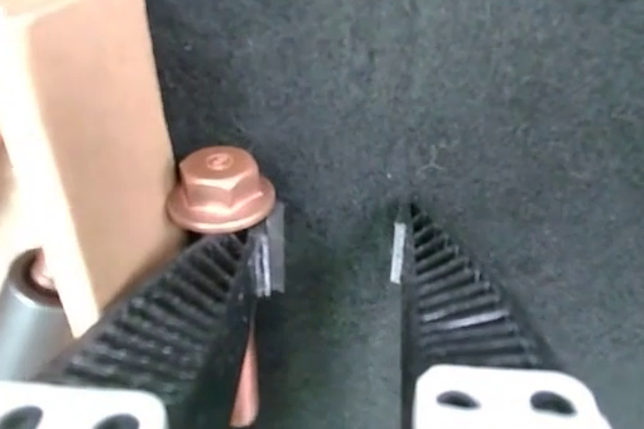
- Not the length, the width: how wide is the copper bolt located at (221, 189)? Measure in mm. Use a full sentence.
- A gripper closing on the copper bolt located at (221, 189) needs an opening of about 21 mm.
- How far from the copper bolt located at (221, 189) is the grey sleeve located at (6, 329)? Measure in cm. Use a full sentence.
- Going straight from the grey sleeve located at (6, 329) to the copper bolt located at (221, 189) covers 5.7 cm.
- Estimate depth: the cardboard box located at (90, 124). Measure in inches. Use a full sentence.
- The camera is separated from the cardboard box located at (90, 124) by 4.1 in.
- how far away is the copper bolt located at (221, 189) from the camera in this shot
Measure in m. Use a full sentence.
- Measured from the camera, the copper bolt located at (221, 189) is 0.119 m away.
